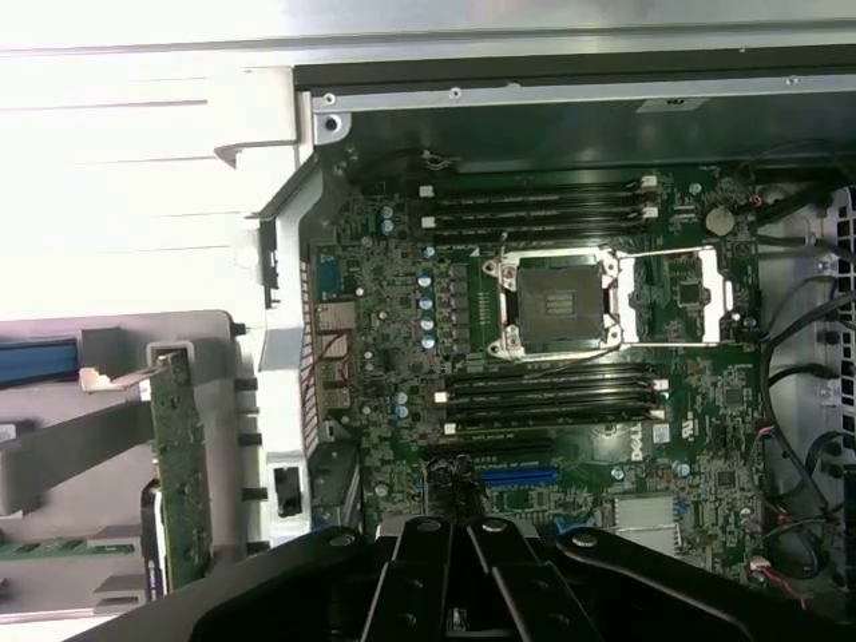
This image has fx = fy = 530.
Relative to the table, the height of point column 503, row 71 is 6 in.
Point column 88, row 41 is 0 in above the table.
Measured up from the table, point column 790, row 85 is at 6 in.
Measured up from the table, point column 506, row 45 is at 0 in.
